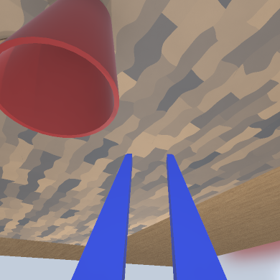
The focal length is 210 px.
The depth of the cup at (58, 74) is 17.2 cm.
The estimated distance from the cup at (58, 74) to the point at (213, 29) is 15.1 cm.
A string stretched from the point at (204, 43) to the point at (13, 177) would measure 40.4 cm.
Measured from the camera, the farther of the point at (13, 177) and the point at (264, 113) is the point at (13, 177).
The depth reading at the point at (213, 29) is 19.4 cm.
